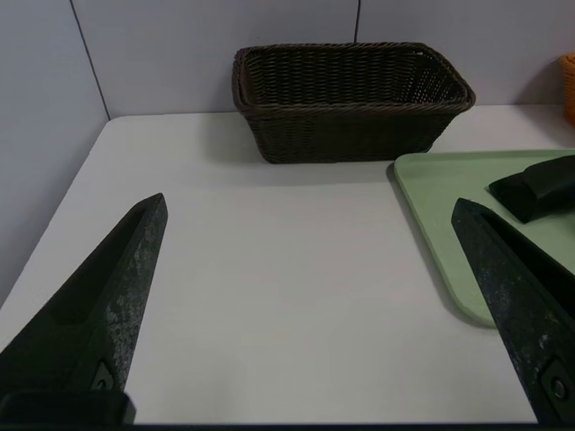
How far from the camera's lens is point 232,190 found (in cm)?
49.4

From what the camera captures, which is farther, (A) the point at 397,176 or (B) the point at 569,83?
(B) the point at 569,83

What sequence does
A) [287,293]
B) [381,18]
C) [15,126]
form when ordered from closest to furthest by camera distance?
[287,293] → [15,126] → [381,18]

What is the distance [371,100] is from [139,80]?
37.2 cm

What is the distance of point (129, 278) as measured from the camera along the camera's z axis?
89mm

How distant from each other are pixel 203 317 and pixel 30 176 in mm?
283

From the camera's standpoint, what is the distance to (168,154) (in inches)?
21.89

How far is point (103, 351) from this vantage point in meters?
0.075

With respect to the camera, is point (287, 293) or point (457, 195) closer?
point (287, 293)

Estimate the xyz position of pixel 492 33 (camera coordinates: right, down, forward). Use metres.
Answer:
(0.312, -0.278, 0.592)

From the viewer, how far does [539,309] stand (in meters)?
0.082

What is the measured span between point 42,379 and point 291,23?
1.944 feet

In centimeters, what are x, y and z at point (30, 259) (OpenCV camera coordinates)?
(-27.4, 4.7, 40.3)

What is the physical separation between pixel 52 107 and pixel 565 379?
1.875 feet

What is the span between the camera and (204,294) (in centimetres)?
37.3

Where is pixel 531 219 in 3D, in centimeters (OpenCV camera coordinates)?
(27.2, 0.4, 43.4)

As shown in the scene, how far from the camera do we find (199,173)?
1.708 ft

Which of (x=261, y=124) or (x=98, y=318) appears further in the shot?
(x=261, y=124)

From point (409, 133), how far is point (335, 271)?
0.217 metres

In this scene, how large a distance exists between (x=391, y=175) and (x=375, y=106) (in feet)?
0.353

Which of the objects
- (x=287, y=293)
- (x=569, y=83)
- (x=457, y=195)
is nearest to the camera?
(x=287, y=293)

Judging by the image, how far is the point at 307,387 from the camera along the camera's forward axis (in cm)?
30.6

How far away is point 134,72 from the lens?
1.951 ft
